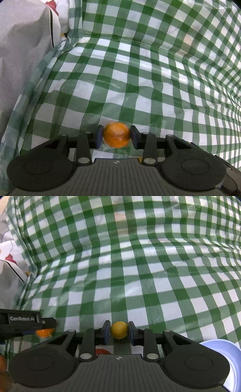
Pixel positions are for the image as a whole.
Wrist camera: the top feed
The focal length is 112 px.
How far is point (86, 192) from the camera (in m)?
0.036
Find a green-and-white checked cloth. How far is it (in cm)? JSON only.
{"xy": [135, 72], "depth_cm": 25.8}
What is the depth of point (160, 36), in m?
0.276
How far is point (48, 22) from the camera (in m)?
0.152
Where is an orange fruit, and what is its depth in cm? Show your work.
Position in the image: (117, 134)
Endpoints: (116, 121), (116, 148)
Apparent span = 148 - 121 = 27 px
True span ≈ 3.5 cm
Distance from the camera = focal length * true span / apparent span = 112 * 3.5 / 27 = 14.5 cm
